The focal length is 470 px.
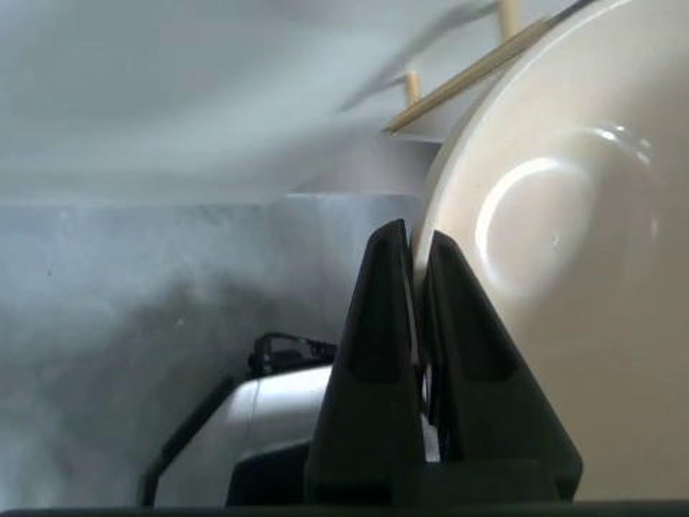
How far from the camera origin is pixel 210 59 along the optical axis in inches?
10.04

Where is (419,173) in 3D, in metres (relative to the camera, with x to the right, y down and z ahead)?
(0.138, -0.155, 0.843)

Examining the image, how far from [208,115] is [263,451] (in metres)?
0.418

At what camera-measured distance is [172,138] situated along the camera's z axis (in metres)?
0.391

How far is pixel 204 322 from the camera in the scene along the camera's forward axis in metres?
0.790

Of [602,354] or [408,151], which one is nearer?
[602,354]

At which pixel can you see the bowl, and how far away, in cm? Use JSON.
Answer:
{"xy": [638, 244], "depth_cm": 15.7}

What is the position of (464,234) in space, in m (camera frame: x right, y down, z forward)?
(0.039, -0.008, 0.149)

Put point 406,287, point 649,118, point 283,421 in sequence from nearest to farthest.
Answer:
point 406,287 < point 649,118 < point 283,421

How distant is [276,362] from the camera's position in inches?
24.70

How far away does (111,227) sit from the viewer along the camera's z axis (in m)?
0.728

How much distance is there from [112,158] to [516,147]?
1.319ft

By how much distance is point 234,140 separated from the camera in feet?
1.341

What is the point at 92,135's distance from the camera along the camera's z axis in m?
0.370

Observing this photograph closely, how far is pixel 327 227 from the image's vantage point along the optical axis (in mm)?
890

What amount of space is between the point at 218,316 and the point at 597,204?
0.717 metres

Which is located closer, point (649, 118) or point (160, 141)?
point (649, 118)

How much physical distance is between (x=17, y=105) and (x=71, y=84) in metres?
0.054
